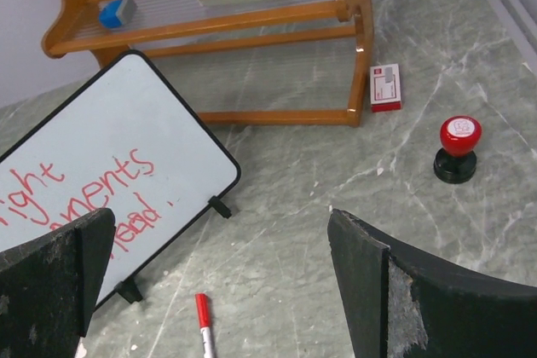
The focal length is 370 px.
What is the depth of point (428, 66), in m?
0.501
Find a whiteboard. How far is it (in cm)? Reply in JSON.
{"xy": [121, 153], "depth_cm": 44.3}
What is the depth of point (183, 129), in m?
0.456
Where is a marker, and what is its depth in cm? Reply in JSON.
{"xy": [202, 300], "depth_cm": 43.4}
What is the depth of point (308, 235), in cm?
43.8
